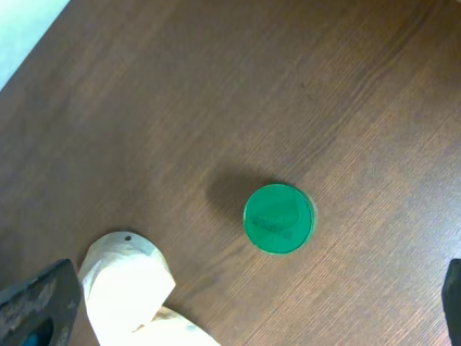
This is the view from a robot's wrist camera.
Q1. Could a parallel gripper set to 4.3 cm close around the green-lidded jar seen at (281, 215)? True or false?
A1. false

